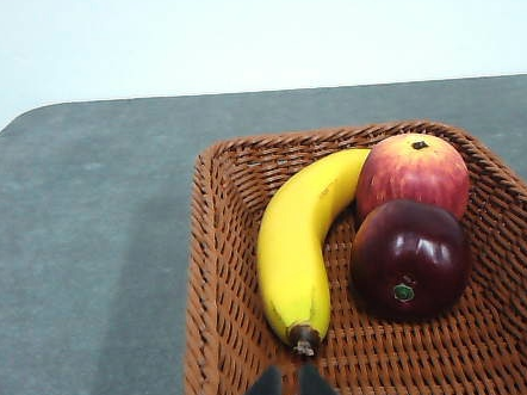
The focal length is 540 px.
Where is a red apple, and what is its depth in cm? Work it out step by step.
Pixel: (420, 167)
Opposite edges: (359, 179), (468, 175)
Size in pixels = sqrt((468 - 359)^2 + (179 - 175)^2) = 109 px
Real size ≈ 6.5 cm
Distance from the camera = focal length * real size / size in pixels = 540 * 6.5 / 109 = 32.2 cm
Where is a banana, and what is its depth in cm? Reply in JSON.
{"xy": [301, 211], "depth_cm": 32.3}
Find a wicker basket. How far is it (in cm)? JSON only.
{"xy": [526, 390], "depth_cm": 25.3}
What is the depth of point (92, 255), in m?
0.384
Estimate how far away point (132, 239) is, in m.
0.401
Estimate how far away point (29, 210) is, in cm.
44.7
